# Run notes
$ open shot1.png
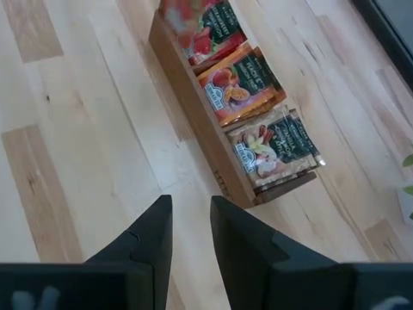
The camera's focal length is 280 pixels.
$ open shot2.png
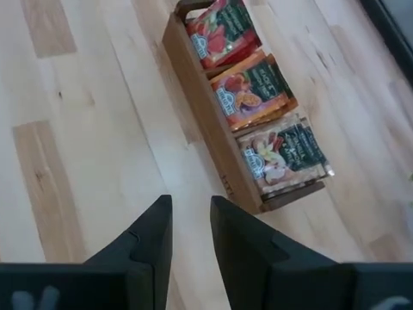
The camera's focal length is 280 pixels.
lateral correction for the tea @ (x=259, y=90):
Right: 3 inches.
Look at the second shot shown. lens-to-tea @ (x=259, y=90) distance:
12 inches.
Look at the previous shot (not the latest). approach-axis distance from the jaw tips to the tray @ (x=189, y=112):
9 inches.
